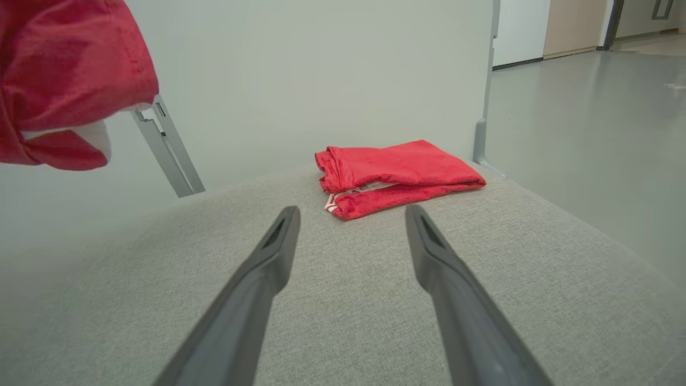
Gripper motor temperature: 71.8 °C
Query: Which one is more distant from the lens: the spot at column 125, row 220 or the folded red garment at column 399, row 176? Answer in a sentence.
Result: Comparing how far the spot at column 125, row 220 and the folded red garment at column 399, row 176 are from the camera, the farther is the spot at column 125, row 220.
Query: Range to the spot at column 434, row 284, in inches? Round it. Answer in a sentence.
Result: The spot at column 434, row 284 lies at roughly 3 inches from the camera.
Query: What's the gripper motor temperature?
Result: The gripper motor temperature is 71.8 °C.
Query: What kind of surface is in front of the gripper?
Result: A grey, fabric-like surface
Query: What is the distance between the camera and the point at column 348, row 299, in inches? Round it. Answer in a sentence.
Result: Relative to the camera, the point at column 348, row 299 sits at a depth of 9 inches.
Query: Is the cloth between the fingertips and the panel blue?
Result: No, it's red.
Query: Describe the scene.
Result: Two dark gripper fingers reach over a grey, textured surface with a pale panel behind it. A folded red cloth item with some white trim lies near the panel, and more red fabric shows at the upper left. A smooth grey floor is visible to the right.
